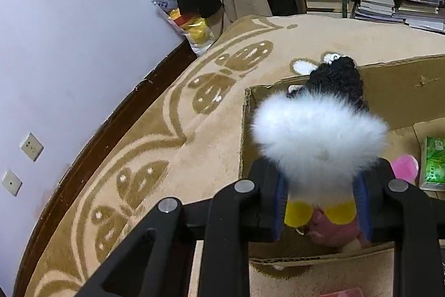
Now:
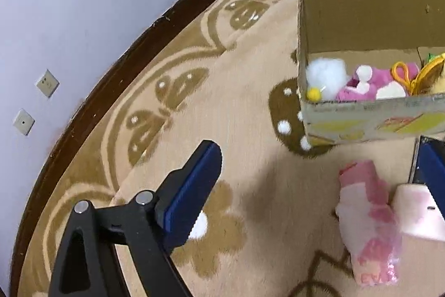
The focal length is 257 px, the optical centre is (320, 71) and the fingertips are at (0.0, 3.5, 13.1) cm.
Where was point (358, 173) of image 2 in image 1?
out of view
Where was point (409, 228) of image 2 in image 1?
out of view
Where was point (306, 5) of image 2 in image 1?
[256, 100]
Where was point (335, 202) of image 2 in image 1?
out of view
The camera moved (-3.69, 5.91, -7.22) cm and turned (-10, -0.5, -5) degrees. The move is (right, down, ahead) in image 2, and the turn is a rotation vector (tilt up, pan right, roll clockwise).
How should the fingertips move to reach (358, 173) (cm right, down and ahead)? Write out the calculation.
In image 1: out of view, so can't triangulate
Depth by eye ≈ 24.8 cm
Right of the camera ≈ 3.9 cm
Down from the camera ≈ 10.5 cm
From the fingertips = (right, down, depth) - fingertips = (3.9, 10.5, 24.8) - (0.0, 3.5, 13.1) = (3.9, 7.0, 11.7) cm
Between the fingers? no
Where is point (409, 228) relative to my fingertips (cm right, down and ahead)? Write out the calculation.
In image 1: out of view, so can't triangulate
Depth by eye ≈ 19.4 cm
Right of the camera ≈ 8.1 cm
Down from the camera ≈ 14.4 cm
From the fingertips = (right, down, depth) - fingertips = (8.1, 14.4, 19.4) - (0.0, 3.5, 13.1) = (8.1, 10.9, 6.3) cm
Between the fingers? no
